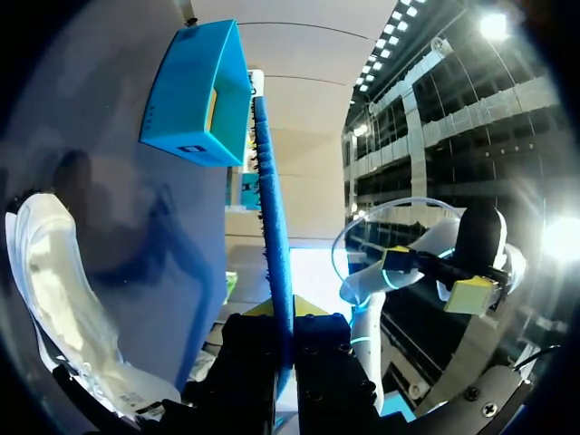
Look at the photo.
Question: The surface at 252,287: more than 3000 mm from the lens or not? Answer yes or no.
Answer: No.

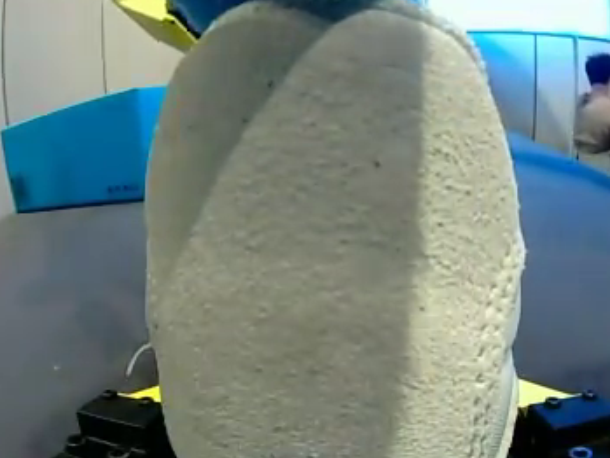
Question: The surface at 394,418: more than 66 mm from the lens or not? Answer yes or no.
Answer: No.

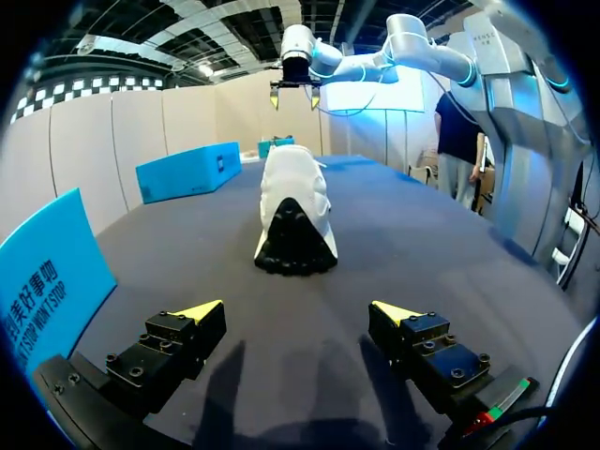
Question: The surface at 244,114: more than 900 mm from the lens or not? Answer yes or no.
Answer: Yes.

